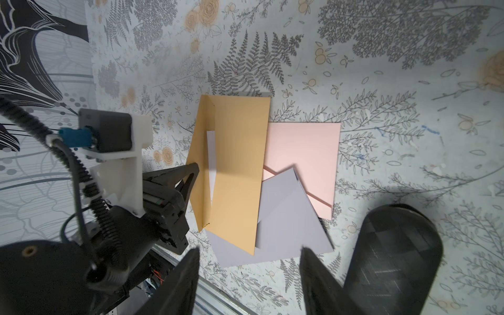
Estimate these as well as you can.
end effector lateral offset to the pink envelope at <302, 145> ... 0.065 metres right.
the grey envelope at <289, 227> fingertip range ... 0.168 metres.
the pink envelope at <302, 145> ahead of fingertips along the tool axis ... 0.147 metres.
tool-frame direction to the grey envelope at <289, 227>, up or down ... Down.
